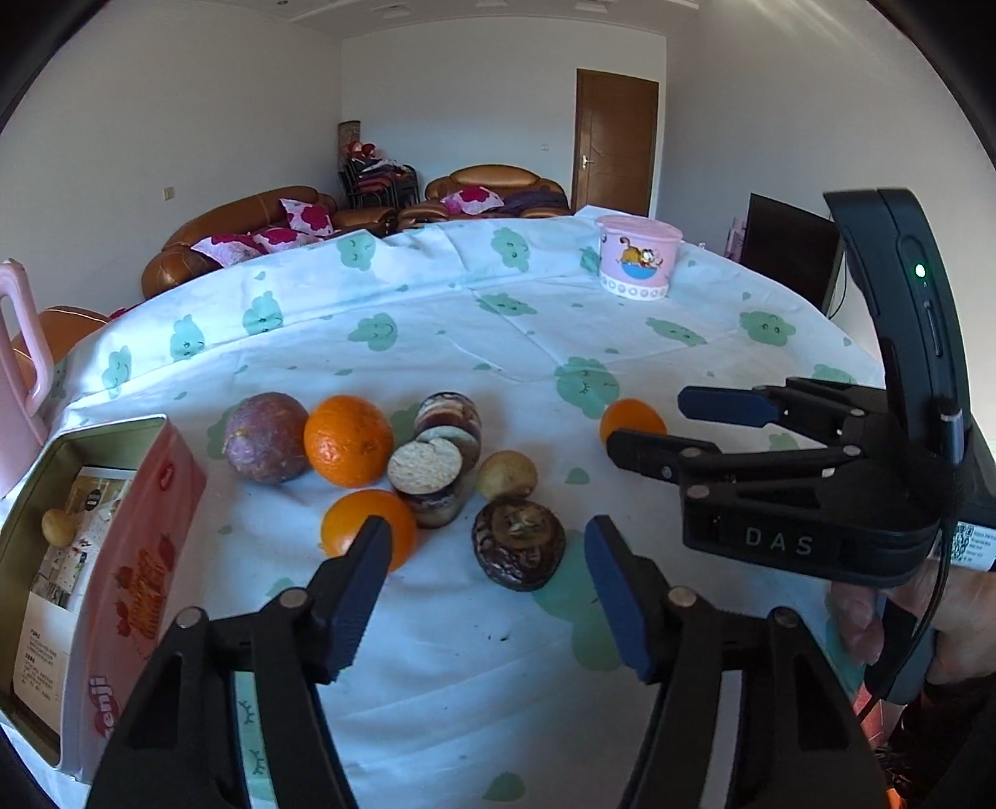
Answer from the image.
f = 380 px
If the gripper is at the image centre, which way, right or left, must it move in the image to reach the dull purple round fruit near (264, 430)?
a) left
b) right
a) left

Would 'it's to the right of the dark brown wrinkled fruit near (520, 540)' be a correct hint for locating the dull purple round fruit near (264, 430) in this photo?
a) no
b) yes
a) no

